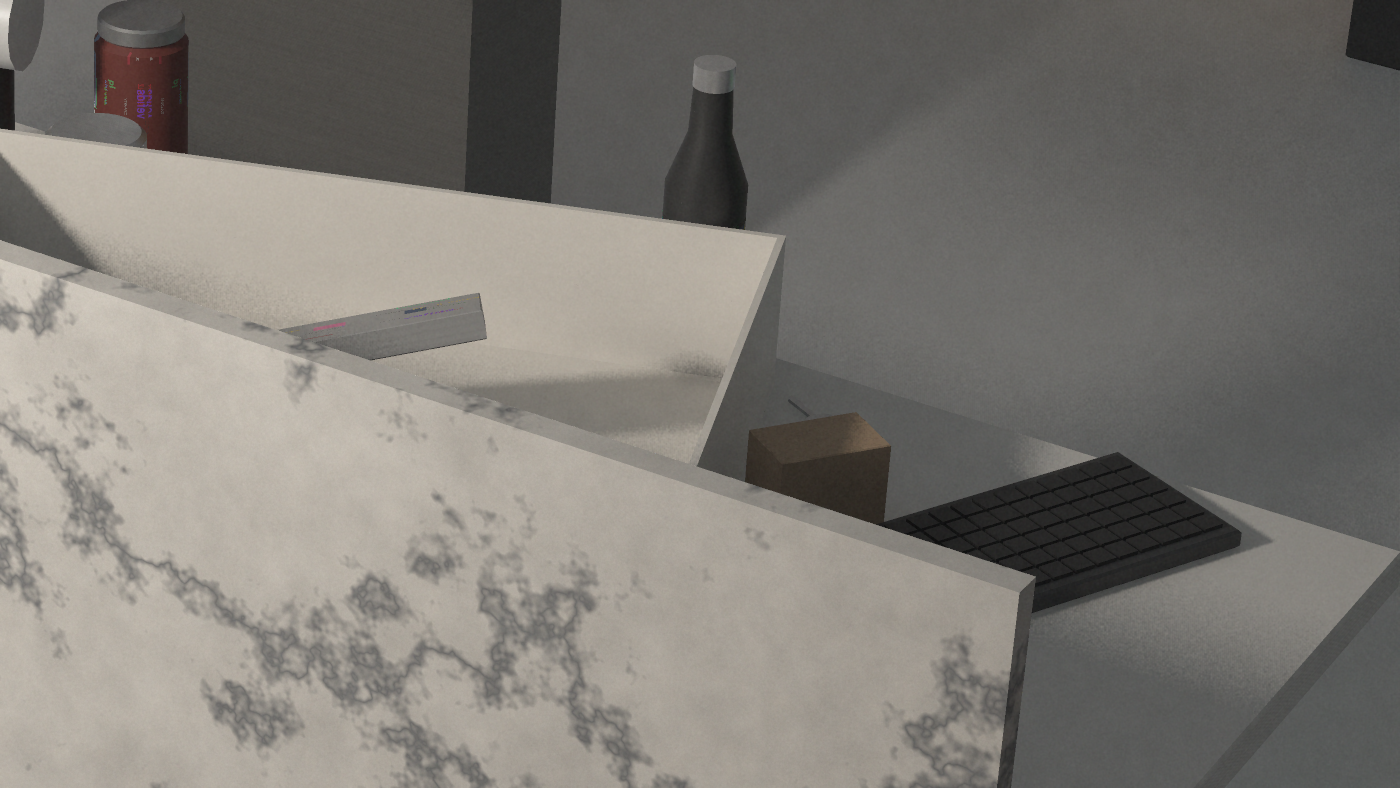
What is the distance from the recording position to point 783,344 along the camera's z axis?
5.101 metres

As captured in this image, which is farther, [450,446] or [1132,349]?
[1132,349]

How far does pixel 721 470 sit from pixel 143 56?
64.8 cm

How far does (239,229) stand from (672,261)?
1.048ft

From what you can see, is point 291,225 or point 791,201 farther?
point 791,201

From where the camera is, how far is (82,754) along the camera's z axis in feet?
8.300

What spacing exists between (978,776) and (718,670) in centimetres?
15.8

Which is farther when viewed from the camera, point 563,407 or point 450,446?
point 563,407

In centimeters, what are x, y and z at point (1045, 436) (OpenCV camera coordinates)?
(40.9, 5.0, 493.1)

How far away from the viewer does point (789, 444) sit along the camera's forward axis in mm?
2780

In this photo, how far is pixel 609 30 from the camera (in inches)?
234.17

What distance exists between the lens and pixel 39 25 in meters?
3.137

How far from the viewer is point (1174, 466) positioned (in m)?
4.885

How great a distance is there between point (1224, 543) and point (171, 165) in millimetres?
805

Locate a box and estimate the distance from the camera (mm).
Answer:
(823, 464), 2771 mm

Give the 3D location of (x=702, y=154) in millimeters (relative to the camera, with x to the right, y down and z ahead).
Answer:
(2, -169, 2948)

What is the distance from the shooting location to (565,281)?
2.993m

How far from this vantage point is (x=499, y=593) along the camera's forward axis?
91.18 inches
